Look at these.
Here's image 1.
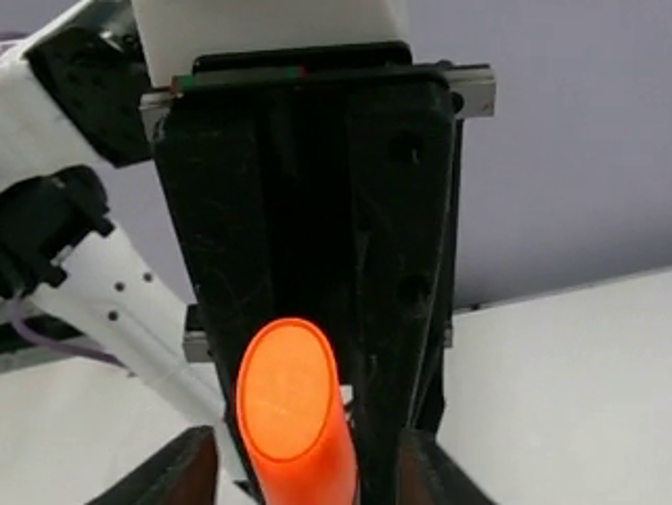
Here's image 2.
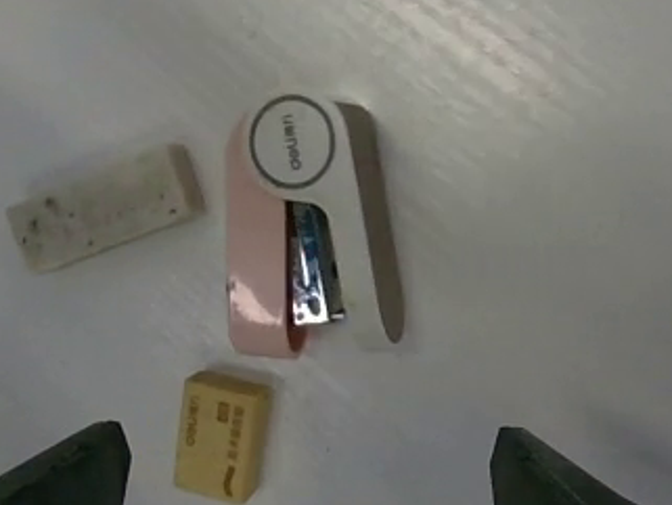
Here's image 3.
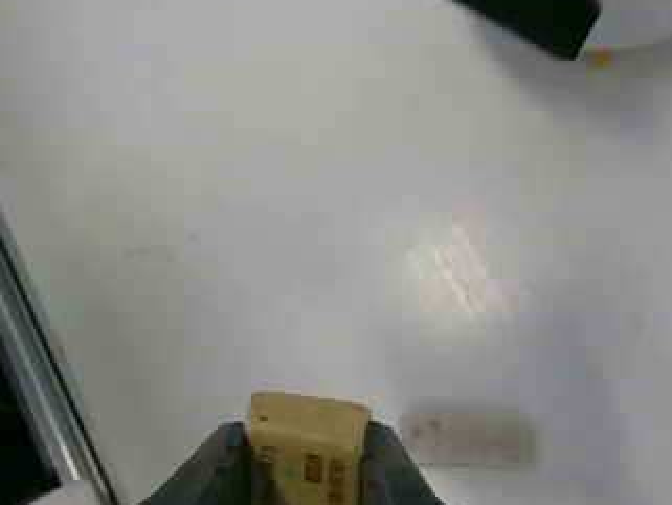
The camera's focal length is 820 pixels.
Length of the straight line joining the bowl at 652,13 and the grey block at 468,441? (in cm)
19 centimeters.

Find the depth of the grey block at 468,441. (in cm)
34 centimeters.

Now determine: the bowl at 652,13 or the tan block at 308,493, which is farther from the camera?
The bowl.

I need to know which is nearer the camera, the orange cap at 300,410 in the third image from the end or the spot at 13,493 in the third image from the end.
The orange cap at 300,410 in the third image from the end.

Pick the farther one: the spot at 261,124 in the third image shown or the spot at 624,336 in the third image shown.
The spot at 261,124 in the third image shown.

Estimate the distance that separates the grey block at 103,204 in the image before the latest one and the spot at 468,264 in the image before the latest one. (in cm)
10 centimeters.

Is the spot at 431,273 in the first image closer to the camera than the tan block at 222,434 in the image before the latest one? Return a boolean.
True

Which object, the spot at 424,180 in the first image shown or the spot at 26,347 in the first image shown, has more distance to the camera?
The spot at 26,347 in the first image shown.

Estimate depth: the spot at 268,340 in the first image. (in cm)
13 centimeters.

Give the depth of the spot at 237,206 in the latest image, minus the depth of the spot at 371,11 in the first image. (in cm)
24 centimeters.

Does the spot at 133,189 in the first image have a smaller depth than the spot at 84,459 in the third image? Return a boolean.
False

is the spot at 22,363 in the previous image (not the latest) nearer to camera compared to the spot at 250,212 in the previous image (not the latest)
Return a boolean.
False

